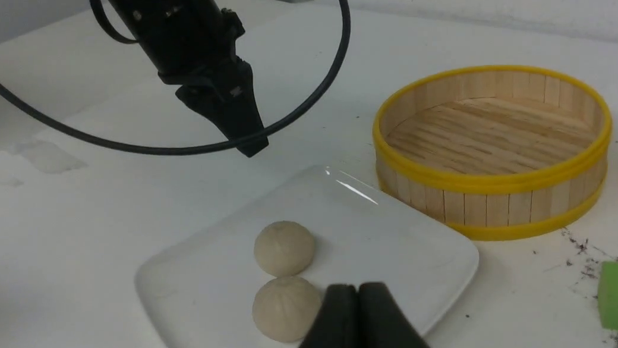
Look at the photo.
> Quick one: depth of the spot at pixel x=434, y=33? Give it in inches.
~33.3 in
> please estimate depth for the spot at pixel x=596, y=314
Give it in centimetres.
~38.0 cm
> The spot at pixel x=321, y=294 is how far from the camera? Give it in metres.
~0.439 m
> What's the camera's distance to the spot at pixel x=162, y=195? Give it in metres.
~0.607 m
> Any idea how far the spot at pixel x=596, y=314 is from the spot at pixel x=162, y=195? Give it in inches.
~17.3 in
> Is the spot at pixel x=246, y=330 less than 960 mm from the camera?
yes
